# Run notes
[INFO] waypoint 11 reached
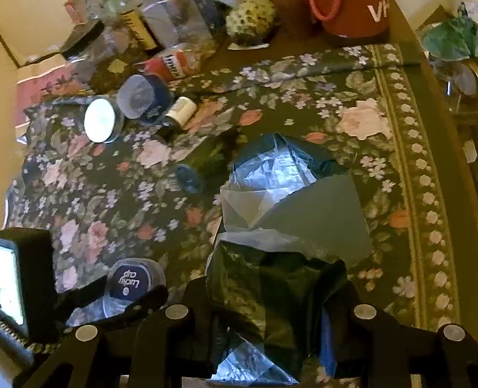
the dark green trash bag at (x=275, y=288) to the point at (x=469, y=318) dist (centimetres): 19.4
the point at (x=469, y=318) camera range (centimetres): 16.1
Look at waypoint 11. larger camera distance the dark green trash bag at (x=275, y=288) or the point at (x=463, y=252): point at (x=463, y=252)
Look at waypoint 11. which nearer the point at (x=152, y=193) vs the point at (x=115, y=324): point at (x=115, y=324)
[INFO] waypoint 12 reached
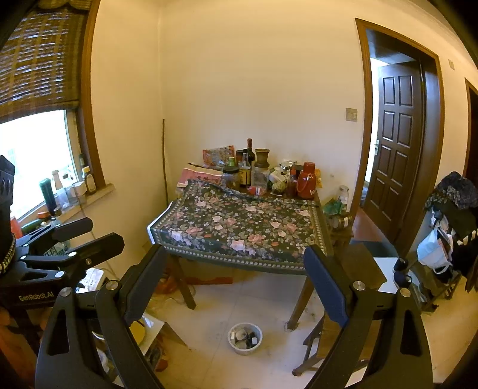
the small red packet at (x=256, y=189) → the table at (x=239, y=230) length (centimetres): 31.4
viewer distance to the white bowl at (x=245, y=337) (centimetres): 82.4
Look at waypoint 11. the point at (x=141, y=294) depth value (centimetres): 25.5
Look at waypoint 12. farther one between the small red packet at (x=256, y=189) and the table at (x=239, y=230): small red packet
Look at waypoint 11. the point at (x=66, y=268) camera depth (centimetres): 35.2
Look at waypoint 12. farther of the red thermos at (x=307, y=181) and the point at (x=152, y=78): point at (x=152, y=78)
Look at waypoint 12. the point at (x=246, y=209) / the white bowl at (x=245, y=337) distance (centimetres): 73.7
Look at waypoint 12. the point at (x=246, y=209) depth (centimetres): 87.8
